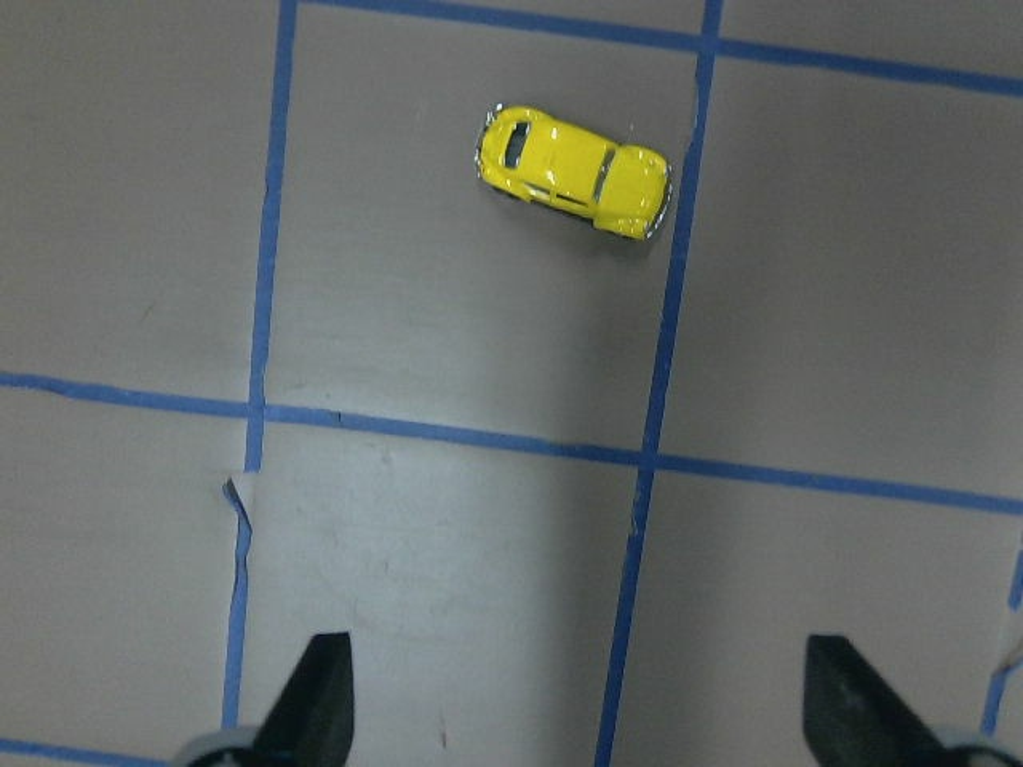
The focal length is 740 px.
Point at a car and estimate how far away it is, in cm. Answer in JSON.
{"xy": [537, 158], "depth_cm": 40.2}
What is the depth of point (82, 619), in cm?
47.2
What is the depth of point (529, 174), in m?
0.40
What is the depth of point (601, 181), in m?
0.41
